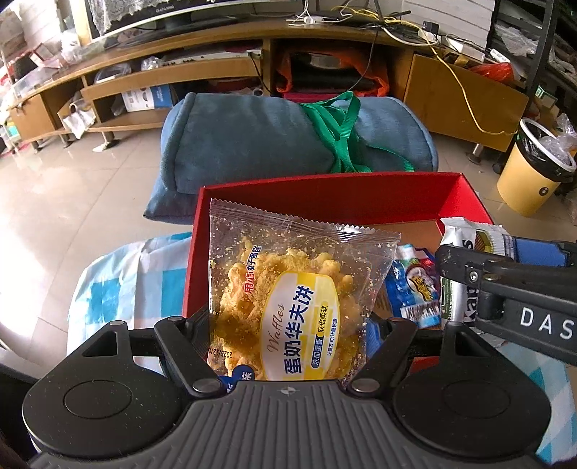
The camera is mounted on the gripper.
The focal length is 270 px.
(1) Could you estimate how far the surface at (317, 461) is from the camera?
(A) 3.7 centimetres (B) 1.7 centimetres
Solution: A
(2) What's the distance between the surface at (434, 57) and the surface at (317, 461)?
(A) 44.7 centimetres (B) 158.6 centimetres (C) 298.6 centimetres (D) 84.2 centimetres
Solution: D
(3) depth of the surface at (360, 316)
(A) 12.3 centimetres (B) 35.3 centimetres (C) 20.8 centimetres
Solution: A
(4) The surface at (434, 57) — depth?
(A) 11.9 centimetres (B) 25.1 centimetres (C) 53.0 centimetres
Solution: C
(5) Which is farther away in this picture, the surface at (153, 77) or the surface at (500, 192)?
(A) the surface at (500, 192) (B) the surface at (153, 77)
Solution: A
